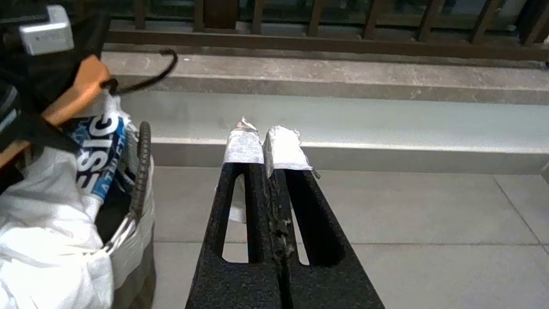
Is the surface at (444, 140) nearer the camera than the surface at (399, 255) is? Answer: Nope
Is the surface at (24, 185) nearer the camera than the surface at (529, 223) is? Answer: Yep
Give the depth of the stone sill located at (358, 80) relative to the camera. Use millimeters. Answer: About 872 mm
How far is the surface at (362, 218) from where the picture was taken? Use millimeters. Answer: About 931 mm
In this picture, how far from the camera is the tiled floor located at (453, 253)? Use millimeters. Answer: About 892 mm
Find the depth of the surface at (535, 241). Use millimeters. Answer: About 946 mm
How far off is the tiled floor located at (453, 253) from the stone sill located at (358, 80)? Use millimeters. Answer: About 410 mm
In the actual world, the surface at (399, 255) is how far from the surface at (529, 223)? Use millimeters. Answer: About 341 mm
